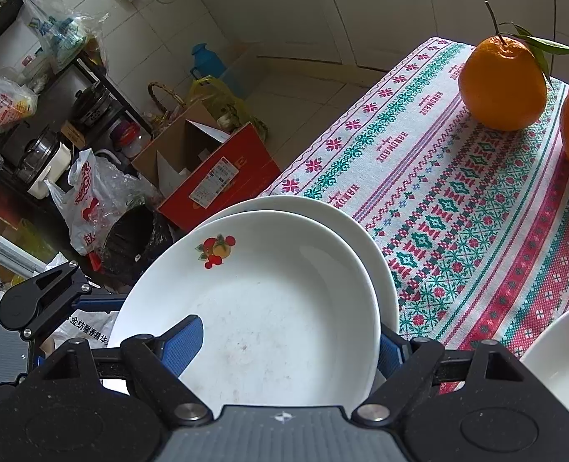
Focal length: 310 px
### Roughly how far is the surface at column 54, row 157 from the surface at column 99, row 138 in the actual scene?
roughly 26.4 centimeters

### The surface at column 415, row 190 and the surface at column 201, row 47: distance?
roughly 148.3 centimeters

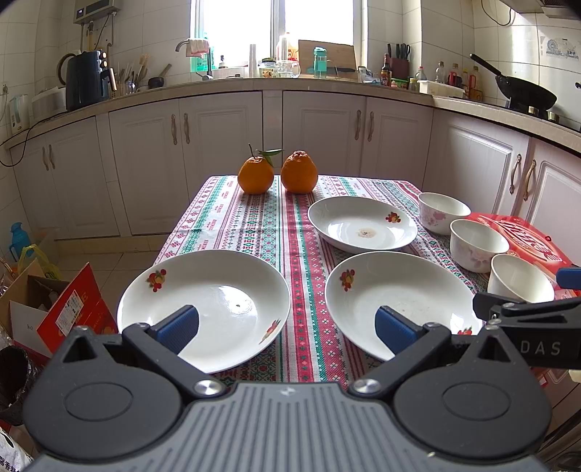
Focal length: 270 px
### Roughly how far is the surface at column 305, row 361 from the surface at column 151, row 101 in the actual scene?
roughly 122.4 centimeters

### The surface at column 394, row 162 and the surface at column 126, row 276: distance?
roughly 148.6 centimeters

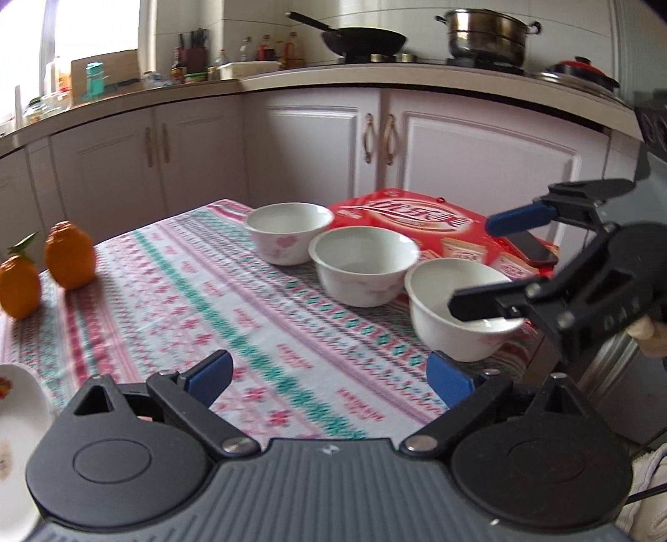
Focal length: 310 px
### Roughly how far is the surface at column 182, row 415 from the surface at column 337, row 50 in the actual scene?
roughly 118.9 centimeters

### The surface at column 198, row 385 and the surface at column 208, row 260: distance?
roughly 32.5 centimeters

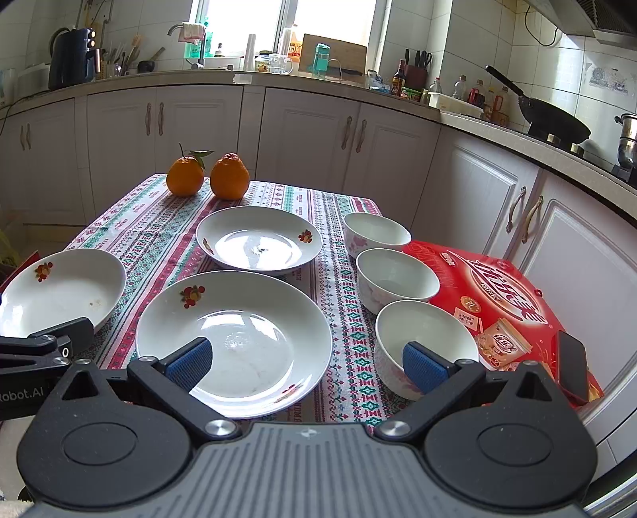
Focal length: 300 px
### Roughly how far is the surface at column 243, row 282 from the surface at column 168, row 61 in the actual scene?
roughly 165.2 centimeters

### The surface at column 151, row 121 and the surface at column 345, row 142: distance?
roughly 84.0 centimeters

